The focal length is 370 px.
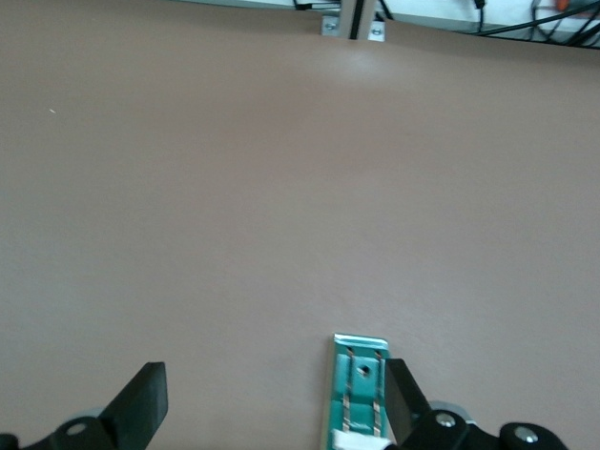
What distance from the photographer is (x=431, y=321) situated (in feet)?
1.08

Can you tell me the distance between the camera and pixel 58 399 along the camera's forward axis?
29.4cm

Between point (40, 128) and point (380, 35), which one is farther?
point (380, 35)

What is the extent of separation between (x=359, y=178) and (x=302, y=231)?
0.273ft

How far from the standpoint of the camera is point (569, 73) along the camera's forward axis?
453 mm

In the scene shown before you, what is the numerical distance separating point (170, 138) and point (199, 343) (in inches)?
8.48

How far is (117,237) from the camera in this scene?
34.9cm

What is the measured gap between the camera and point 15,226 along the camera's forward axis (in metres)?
0.35

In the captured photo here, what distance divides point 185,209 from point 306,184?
0.403 feet

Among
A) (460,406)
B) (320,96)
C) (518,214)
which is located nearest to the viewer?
(460,406)

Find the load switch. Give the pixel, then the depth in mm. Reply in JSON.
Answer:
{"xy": [357, 377], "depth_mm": 267}

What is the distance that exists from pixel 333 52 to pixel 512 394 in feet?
1.32

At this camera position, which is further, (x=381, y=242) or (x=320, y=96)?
(x=320, y=96)

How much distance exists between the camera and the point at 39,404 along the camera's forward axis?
0.29m

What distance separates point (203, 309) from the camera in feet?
1.07

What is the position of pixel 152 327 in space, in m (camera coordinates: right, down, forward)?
(-0.128, 0.089, 0.318)

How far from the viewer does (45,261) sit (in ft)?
1.11

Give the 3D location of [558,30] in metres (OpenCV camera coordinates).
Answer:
(0.342, -0.257, 0.487)
